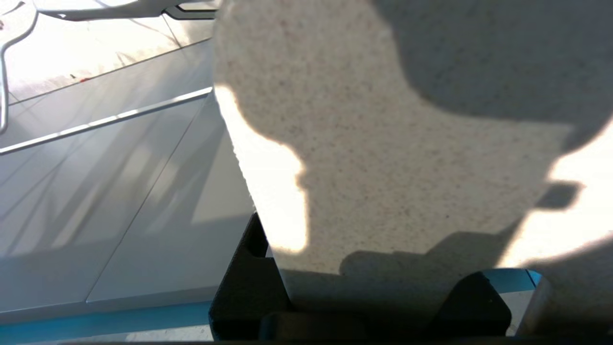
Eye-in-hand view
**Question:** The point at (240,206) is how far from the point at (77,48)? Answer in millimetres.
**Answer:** 820 mm

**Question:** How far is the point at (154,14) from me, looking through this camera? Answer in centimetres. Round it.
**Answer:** 53 cm

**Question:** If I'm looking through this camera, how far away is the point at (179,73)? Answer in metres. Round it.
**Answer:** 0.59 m

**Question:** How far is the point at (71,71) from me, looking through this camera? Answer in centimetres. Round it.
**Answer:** 81 cm

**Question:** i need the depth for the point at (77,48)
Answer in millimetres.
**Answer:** 767 mm

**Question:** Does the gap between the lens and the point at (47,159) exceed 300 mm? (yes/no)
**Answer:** yes

